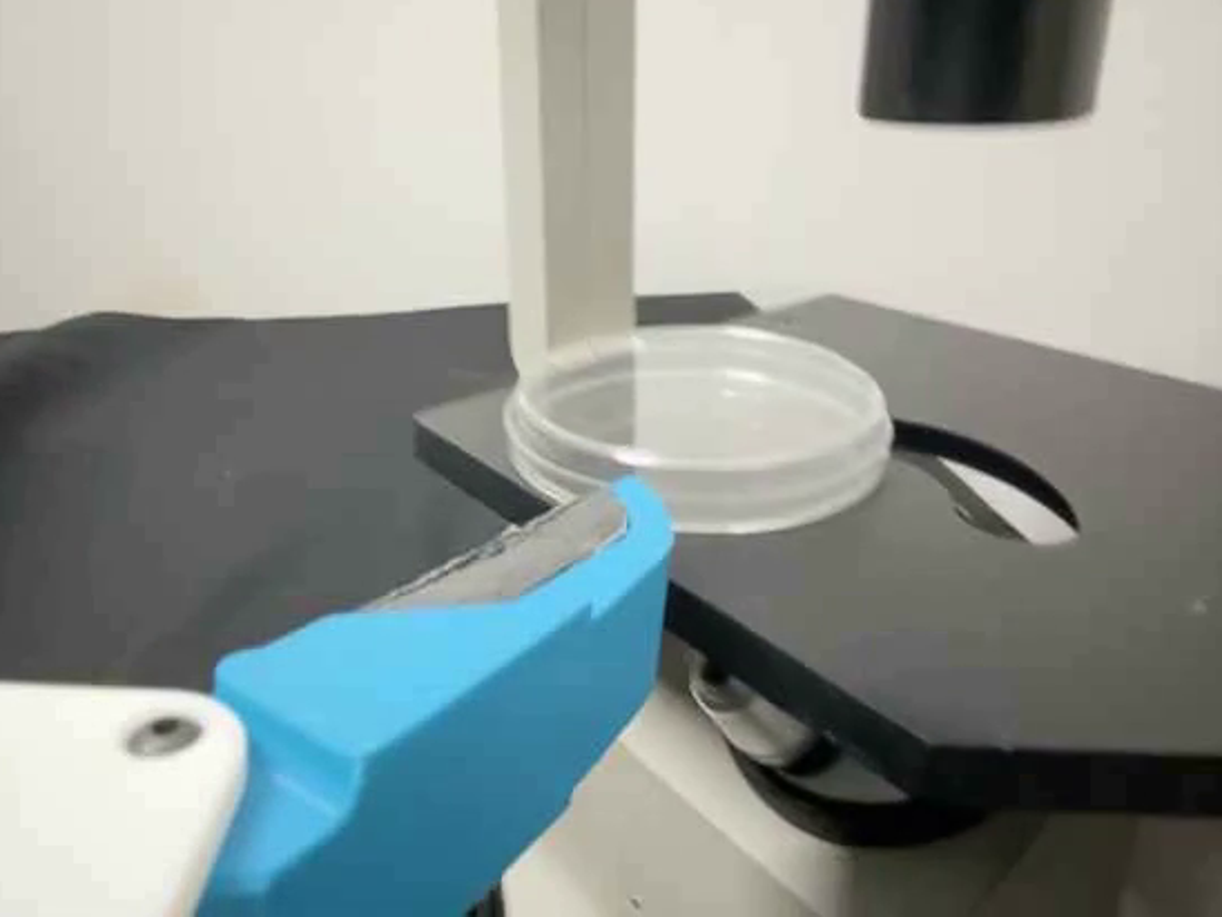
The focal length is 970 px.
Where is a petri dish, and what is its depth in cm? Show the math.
Pixel: (759, 431)
Endpoints: (507, 429), (893, 429)
Size in pixels = 893 - 507 = 386 px
Real size ~ 9.1 cm
Distance = focal length * real size / size in pixels = 970 * 9.1 / 386 = 22.9 cm
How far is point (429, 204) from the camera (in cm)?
103.3
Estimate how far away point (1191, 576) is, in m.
0.18
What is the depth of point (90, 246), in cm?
103.5
